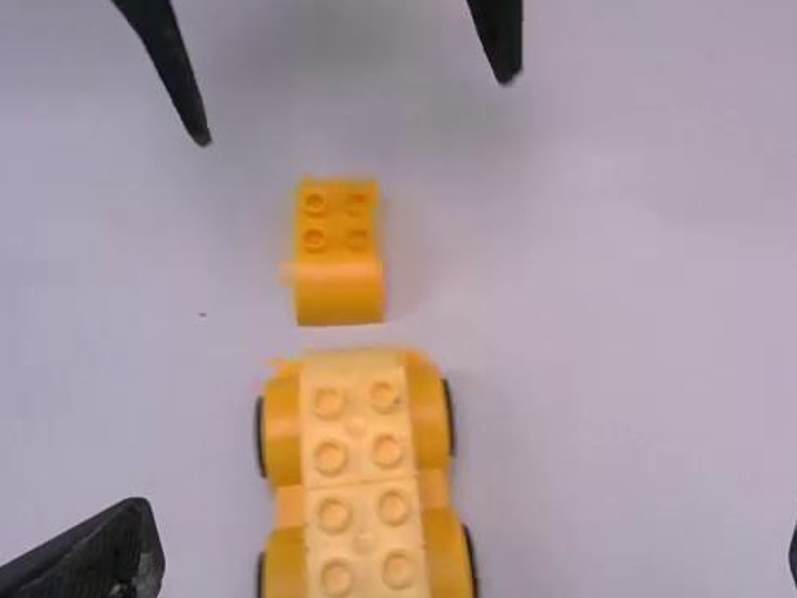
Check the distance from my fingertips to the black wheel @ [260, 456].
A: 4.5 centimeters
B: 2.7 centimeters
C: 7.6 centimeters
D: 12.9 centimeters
D
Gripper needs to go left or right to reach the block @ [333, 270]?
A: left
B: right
A
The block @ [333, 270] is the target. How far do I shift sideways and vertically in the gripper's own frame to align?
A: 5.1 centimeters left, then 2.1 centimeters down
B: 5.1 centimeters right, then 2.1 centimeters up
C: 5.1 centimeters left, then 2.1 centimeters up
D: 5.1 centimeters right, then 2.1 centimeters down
A
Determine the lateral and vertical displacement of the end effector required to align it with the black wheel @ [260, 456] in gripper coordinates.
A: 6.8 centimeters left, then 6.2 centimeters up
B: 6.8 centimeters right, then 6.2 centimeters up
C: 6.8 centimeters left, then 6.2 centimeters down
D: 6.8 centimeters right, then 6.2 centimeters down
C
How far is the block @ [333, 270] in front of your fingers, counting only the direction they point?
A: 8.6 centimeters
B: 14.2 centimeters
B
